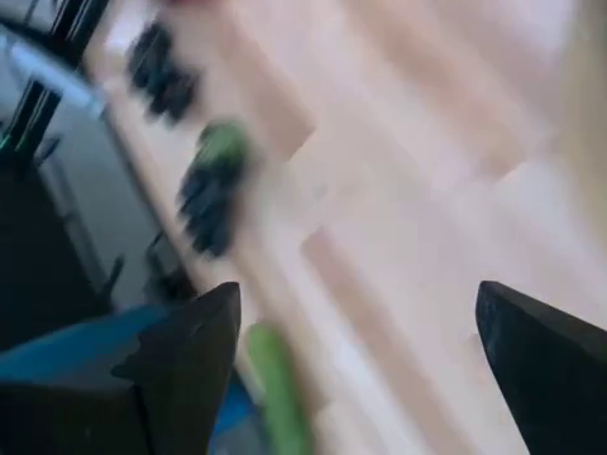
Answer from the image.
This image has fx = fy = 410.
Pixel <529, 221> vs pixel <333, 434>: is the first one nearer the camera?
yep
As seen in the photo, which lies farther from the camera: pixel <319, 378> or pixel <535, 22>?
pixel <319, 378>
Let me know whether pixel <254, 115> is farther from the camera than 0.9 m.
nope
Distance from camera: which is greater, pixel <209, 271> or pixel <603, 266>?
pixel <209, 271>
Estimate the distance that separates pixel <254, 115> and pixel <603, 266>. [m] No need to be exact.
0.34
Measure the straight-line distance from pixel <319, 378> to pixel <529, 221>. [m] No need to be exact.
0.23
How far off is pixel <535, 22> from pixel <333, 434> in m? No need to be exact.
0.38
